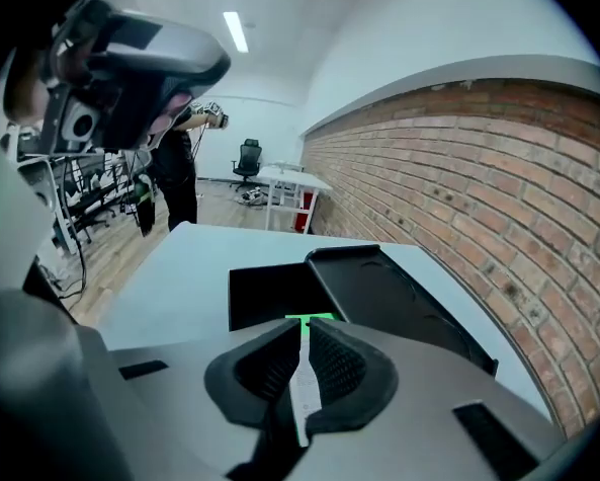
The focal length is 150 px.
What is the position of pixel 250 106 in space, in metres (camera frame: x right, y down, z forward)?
(-1.129, -2.946, 2.674)

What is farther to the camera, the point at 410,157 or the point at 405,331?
the point at 410,157

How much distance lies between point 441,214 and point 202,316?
69.3 cm

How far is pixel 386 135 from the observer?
0.686m

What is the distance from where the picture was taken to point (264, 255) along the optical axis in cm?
29.1

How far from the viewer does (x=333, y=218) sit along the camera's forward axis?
1316 mm

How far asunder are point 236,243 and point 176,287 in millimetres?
142

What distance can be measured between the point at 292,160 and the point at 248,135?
118.3cm

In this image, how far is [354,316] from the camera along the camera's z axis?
0.414ft

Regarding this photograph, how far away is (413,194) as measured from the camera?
53.4 cm

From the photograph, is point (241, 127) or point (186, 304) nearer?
point (186, 304)

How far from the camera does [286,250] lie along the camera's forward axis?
12.50 inches

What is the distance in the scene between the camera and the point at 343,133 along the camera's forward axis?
120.9 cm

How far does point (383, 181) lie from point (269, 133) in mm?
3309

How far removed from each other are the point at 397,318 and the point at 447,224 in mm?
496

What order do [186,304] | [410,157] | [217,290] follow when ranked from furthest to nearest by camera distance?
[410,157]
[217,290]
[186,304]

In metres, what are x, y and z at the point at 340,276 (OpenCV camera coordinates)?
(0.046, 0.042, 0.168)

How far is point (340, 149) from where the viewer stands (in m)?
1.264

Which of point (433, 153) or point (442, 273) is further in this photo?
point (433, 153)

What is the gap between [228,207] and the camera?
7.750 ft

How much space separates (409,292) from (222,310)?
0.792 ft

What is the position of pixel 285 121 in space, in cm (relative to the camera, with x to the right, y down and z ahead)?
(-34.3, -265.8, 289.6)

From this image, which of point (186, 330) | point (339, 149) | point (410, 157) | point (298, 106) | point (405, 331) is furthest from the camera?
point (298, 106)
